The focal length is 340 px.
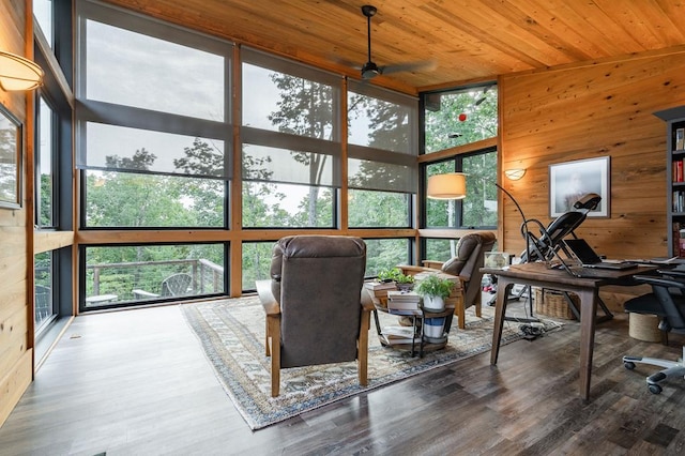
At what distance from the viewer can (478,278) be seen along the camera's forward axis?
143 inches

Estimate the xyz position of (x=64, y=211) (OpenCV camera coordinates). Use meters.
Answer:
(-3.07, -0.18, 3.73)

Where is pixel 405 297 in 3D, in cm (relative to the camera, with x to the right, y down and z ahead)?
(49, 54, 263)

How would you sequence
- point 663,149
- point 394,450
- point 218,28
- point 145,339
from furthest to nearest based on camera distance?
point 218,28 → point 663,149 → point 145,339 → point 394,450

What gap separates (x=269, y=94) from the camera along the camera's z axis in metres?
5.13

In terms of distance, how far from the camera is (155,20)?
4.22 meters

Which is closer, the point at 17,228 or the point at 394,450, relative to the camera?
the point at 394,450

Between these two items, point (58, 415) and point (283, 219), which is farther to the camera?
point (283, 219)

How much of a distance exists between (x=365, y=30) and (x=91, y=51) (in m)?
3.27

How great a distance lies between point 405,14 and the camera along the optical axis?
391 cm

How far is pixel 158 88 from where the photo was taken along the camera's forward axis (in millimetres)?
4277

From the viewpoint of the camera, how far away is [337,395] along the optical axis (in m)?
2.07

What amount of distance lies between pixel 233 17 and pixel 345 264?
12.9 feet

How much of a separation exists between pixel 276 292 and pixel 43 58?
2.71m

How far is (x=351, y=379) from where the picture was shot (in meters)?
2.29

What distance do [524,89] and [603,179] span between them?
176 cm

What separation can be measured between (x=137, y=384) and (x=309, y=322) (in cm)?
126

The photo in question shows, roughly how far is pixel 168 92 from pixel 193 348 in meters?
3.27

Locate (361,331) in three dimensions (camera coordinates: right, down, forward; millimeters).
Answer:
(119, 657, 2146)

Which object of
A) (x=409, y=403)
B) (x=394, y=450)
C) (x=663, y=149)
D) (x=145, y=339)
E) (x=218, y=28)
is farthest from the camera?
(x=218, y=28)

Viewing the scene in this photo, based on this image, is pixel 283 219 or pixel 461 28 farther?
pixel 283 219

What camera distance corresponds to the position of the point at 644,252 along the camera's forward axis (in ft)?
12.8

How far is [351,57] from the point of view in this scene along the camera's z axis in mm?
5262
